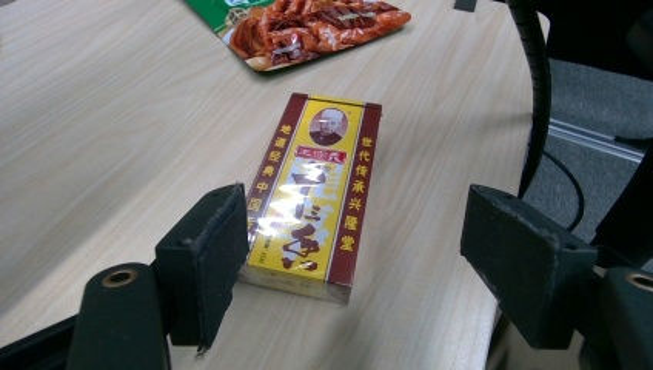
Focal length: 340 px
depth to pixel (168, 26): 0.310 m
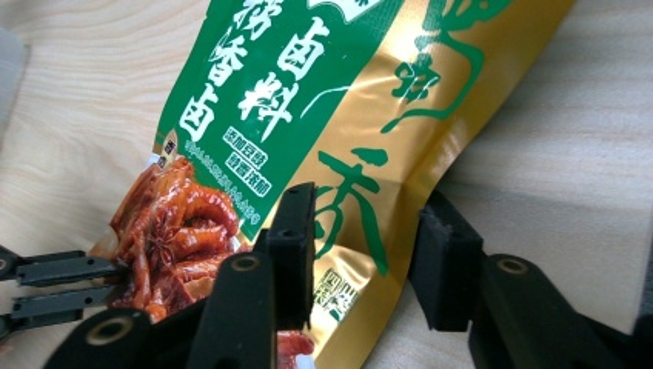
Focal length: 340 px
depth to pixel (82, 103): 0.250 m
